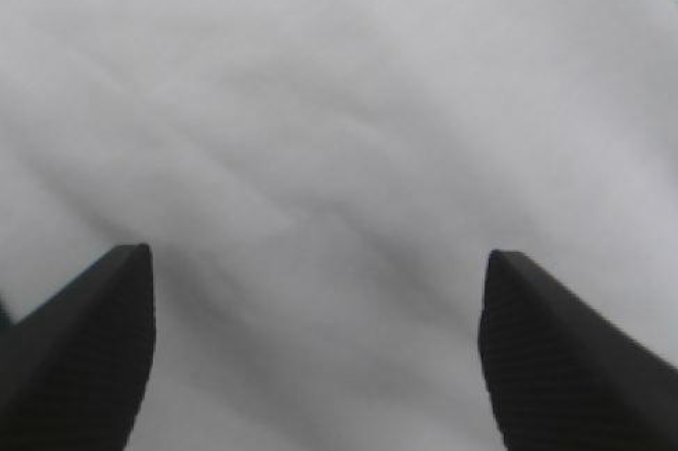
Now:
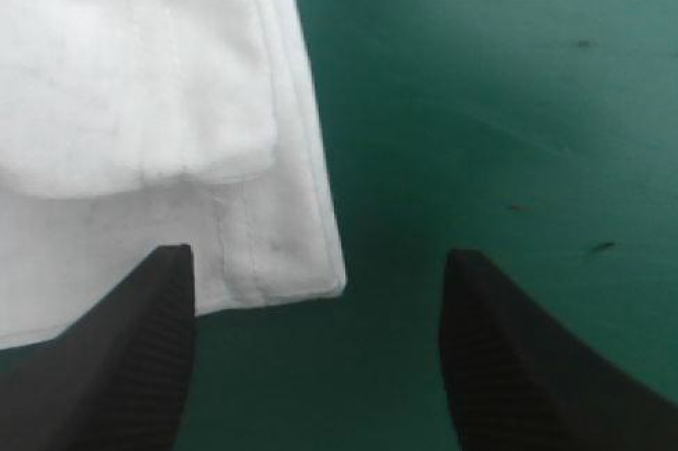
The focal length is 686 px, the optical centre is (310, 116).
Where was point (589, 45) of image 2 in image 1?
out of view
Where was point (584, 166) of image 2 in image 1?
out of view
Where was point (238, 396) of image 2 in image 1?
out of view
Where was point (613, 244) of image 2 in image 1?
out of view
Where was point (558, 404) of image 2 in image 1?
on the gripper
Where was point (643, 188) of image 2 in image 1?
out of view
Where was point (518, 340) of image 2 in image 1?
on the gripper
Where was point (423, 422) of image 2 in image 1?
out of view
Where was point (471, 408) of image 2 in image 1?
on the gripper
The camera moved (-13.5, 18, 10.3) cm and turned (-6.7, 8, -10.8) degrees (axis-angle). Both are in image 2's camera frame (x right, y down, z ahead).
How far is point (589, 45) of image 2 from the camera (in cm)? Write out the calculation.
Match in image 1: out of view, so can't triangulate
Estimated depth ~ 12.4 cm
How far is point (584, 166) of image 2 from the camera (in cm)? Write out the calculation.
Match in image 1: out of view, so can't triangulate
Estimated depth ~ 13.1 cm
